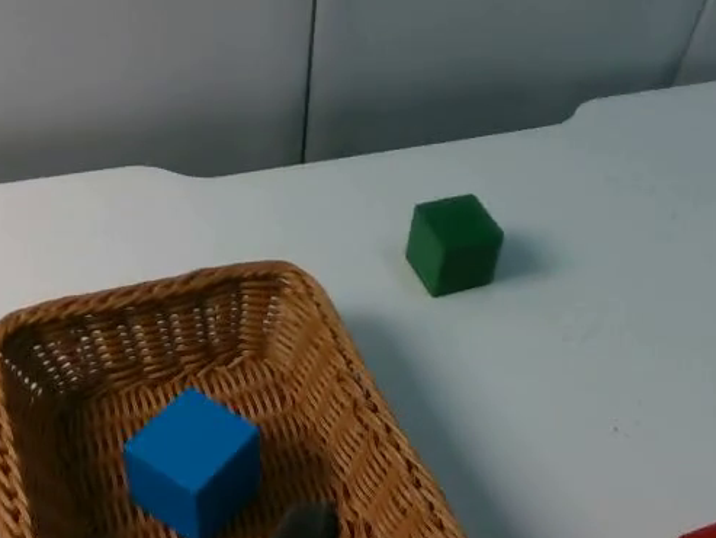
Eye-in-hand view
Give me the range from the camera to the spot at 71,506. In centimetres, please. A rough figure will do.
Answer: 48 cm
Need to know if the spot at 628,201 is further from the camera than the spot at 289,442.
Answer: yes
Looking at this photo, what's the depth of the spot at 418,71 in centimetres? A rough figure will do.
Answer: 81 cm
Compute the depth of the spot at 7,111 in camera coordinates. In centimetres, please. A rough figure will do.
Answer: 71 cm
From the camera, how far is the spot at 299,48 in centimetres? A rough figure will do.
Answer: 76 cm
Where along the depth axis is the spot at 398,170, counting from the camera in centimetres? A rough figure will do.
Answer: 76 cm
